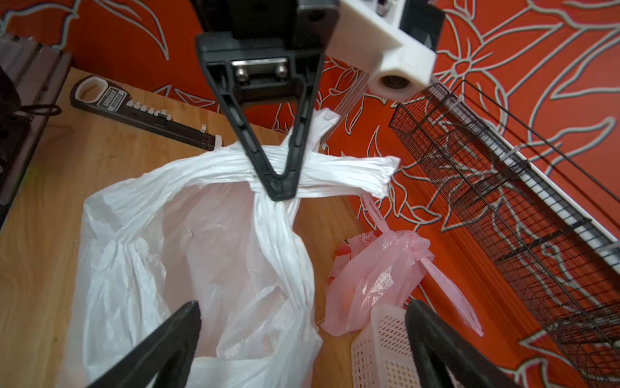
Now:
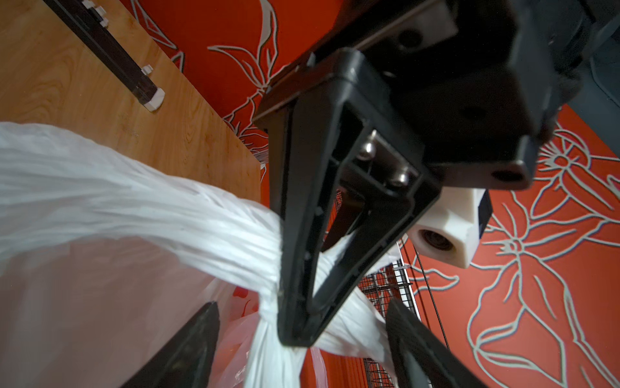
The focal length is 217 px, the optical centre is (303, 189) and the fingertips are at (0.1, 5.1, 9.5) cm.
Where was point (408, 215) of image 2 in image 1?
[305, 87]
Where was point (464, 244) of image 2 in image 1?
[400, 69]
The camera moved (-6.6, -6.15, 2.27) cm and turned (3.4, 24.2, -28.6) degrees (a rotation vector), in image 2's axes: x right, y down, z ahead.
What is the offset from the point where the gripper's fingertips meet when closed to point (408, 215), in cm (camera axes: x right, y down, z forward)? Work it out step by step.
Same point in image 1: (305, 87)
Lens distortion: small
With the camera's turn undone = (305, 87) rotated by (-3.4, -24.2, 28.6) degrees = (262, 89)
Disparity in x = 262 - 408 = -146 px
Pixels from centre = 262 - 303 = -41 px
Depth = (focal length * move right - pixels from centre * move ahead) / disparity = (217 * (-6.6) - (-41) * 2.27) / (-146) = (-1432.2 - (-93.07)) / (-146) = -1339.13 / (-146) = 9.2 cm
Right of the camera = (x - centre x) * depth / focal length = (408 - 303) * 9.2 / 217 = 4.5 cm
Down from the camera = (y - centre y) * depth / focal length = (215 - 189) * 9.2 / 217 = 1.1 cm
Offset = (right, down, depth) - fingertips = (4.5, 1.1, 9.2) - (0.1, 5.1, 9.5) = (4.4, -4.0, -0.3) cm
If I closed now, would that point be between the fingertips? no
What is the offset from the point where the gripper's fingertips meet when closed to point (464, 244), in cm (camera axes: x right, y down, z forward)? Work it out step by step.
Same point in image 1: (400, 69)
Lens distortion: small
With the camera's turn undone = (400, 69) rotated by (-3.4, -24.2, 28.6) degrees = (340, 130)
Disparity in x = 340 - 464 = -124 px
Pixels from centre = 340 - 303 = 37 px
Depth = (focal length * move right - pixels from centre * move ahead) / disparity = (217 * (-6.6) - 37 * 2.27) / (-124) = (-1432.2 - 83.99) / (-124) = -1516.19 / (-124) = 12.2 cm
Right of the camera ≈ 9.0 cm
Down from the camera ≈ 2.9 cm
Offset = (right, down, depth) - fingertips = (9.0, 2.9, 12.2) - (0.1, 5.1, 9.5) = (8.9, -2.2, 2.7) cm
If I closed now, would that point be between the fingertips? no
